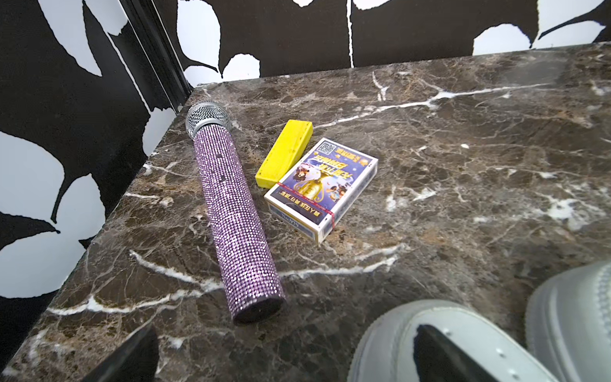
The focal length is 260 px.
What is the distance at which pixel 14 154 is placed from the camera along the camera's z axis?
22.1 cm

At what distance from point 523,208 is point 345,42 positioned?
287 mm

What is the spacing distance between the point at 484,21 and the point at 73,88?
1.662ft

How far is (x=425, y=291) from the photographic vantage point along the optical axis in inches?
7.19

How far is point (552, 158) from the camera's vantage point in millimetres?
243

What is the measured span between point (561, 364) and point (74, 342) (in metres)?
0.294

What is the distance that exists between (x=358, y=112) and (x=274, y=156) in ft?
0.404

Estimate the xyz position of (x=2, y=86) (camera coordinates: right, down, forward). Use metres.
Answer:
(-0.276, -0.089, 0.213)

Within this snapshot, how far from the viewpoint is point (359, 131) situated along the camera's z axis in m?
0.299

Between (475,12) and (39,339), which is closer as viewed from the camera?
(39,339)

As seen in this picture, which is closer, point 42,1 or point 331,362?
point 331,362

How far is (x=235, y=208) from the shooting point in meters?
0.204

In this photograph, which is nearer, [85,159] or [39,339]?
[39,339]

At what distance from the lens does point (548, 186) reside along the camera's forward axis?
0.737ft

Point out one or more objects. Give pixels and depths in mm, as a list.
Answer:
- card box (321, 189): 225 mm
- yellow block (285, 152): 269 mm
- purple rhinestone microphone (234, 221): 195 mm

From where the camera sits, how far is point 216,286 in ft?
0.652

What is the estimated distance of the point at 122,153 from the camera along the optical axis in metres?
0.339

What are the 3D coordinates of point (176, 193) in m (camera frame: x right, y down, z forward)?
(-0.140, 0.002, 0.271)
